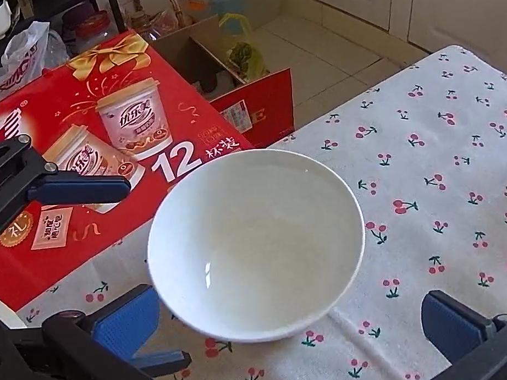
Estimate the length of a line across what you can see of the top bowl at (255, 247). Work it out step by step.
Real span ≈ 11.0 cm
Edge pixels: (148, 245), (363, 245)
Apparent span = 363 − 148 = 215 px
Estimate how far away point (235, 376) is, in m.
0.211
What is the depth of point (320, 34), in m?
1.483
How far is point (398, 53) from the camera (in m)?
1.295
